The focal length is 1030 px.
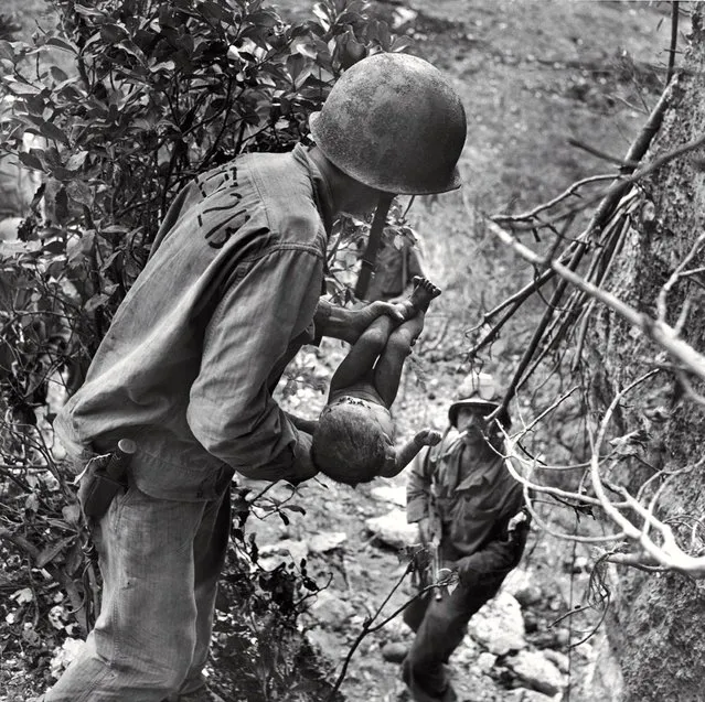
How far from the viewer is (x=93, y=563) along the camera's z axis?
3.95 metres

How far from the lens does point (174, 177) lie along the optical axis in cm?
397

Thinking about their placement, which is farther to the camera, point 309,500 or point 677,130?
point 309,500

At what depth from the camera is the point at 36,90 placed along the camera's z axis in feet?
11.7

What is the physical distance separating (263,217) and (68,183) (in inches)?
37.4

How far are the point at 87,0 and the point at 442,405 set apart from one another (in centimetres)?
543

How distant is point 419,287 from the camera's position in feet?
10.9

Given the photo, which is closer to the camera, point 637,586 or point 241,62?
point 241,62

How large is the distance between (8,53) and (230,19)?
809 millimetres

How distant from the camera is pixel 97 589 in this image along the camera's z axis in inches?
153

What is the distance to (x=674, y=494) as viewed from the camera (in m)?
4.54

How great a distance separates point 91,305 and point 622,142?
9.35m

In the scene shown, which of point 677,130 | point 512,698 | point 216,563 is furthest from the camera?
point 512,698

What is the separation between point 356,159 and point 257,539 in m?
3.79

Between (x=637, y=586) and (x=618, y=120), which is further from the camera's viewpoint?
(x=618, y=120)

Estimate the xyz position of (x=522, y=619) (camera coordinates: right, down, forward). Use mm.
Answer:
(1079, 1709, 6547)

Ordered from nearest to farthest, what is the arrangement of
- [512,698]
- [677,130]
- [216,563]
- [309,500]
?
[216,563]
[677,130]
[512,698]
[309,500]

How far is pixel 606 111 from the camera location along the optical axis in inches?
466

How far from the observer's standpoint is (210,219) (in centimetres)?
291

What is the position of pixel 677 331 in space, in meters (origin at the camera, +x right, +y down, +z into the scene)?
(0.66, -0.04, 2.11)

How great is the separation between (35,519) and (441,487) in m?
2.60

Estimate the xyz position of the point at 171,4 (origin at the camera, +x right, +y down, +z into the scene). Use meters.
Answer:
(-0.62, -1.20, 3.56)

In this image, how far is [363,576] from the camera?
655 cm
